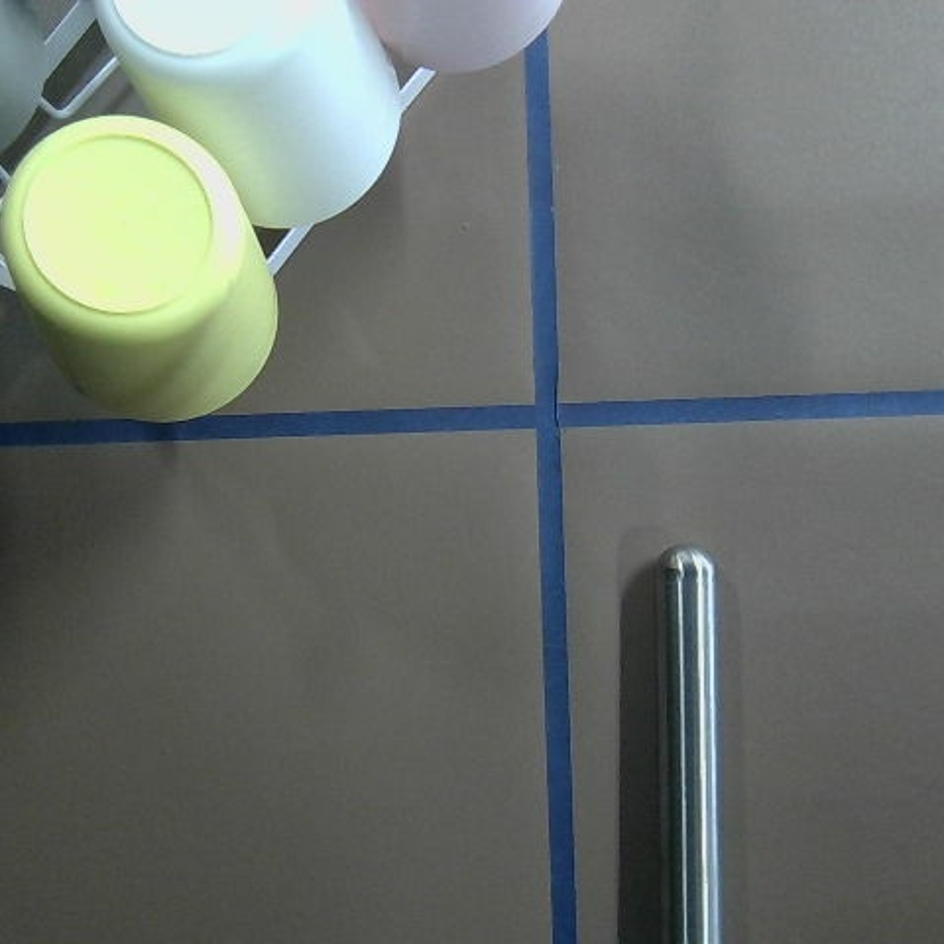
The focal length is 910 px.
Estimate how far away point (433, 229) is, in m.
0.370
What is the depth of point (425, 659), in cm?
36.9
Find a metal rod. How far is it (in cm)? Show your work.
Location: (687, 571)
Opposite edges: (667, 746), (716, 744)
Apparent size = sqrt((716 - 667)^2 + (746 - 744)^2) = 49 px
Physical size ≈ 1.8 cm
Distance from the camera = focal length * physical size / apparent size = 910 * 1.8 / 49 = 33.4 cm
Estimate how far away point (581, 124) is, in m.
0.368
